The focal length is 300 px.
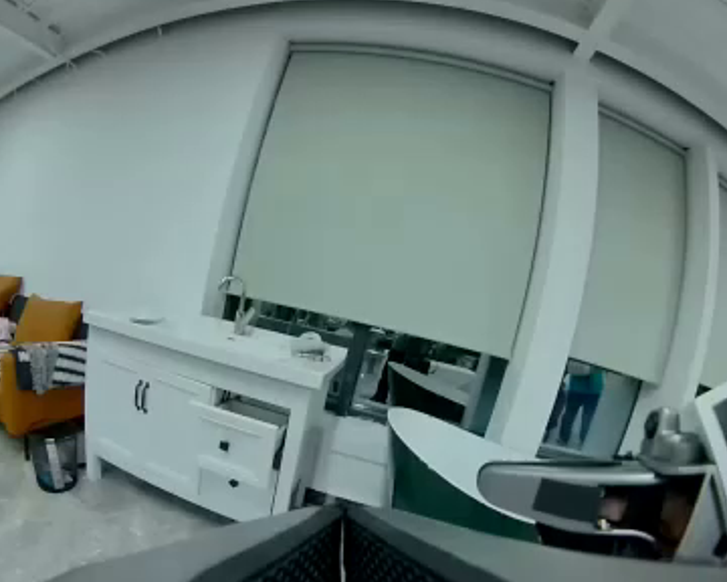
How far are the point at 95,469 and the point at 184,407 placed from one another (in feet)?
2.302

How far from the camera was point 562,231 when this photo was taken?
136.7 centimetres

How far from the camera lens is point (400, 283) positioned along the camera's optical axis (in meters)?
1.552

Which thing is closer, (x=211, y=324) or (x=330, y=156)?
(x=211, y=324)

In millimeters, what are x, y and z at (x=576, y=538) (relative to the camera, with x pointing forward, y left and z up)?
(119, -127, -132)

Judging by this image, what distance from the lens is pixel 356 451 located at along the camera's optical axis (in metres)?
1.327

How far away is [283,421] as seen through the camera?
0.994 metres

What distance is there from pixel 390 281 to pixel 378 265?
102mm

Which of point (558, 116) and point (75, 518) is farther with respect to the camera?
point (558, 116)

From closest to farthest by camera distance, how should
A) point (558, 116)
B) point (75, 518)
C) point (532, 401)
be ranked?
point (75, 518), point (532, 401), point (558, 116)

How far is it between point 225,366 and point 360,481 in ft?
3.003

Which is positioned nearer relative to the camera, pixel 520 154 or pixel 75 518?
pixel 75 518

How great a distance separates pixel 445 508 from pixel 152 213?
6.395 ft

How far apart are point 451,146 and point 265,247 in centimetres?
113.2

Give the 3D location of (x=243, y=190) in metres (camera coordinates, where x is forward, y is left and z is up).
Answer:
(1.643, 0.655, 0.577)

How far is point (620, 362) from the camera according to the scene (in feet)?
4.578

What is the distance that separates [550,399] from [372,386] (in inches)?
43.25

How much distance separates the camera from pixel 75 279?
1.549m

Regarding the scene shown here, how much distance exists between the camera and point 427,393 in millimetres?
2105

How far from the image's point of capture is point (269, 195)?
1.661 m

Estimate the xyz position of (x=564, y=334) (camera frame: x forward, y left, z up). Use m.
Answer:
(1.312, -0.950, -0.169)

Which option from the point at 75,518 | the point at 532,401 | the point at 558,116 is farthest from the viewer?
the point at 558,116

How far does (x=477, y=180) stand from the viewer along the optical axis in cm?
159.0
